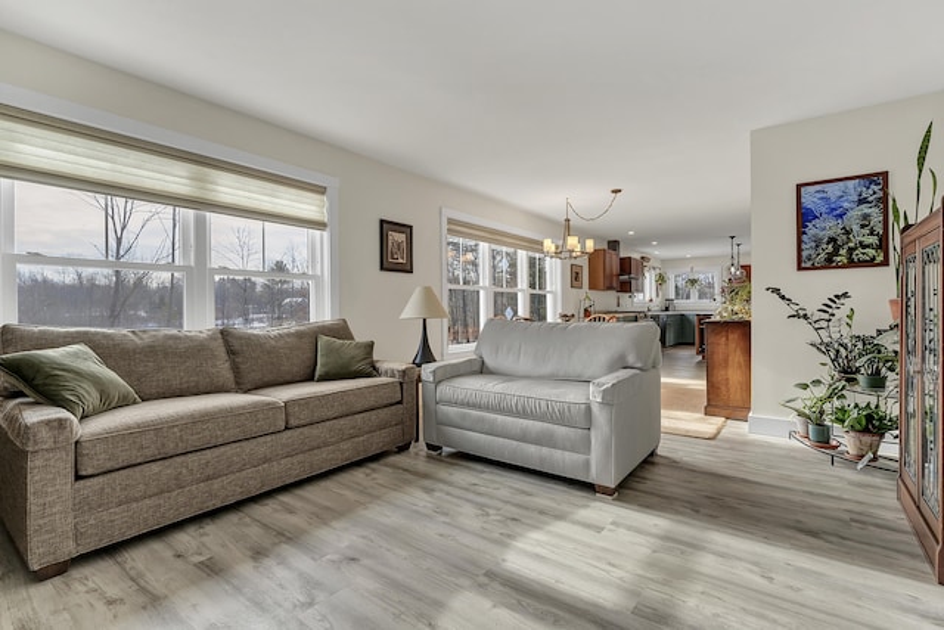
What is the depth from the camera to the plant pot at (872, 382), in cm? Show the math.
Edge pixels: (857, 381), (886, 382)
Physical size parallel to the image plane: about 17.2 cm
Apparent size = sqrt((886 - 857)^2 + (382 - 381)^2) = 29 px
Focal length: about 460 px
Depth = focal length * physical size / apparent size = 460 * 17.2 / 29 = 272.8 cm
